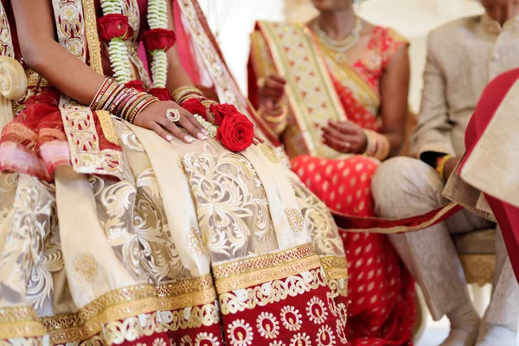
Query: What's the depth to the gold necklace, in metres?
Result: About 2.55 meters
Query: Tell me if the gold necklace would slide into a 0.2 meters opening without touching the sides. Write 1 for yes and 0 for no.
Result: 1
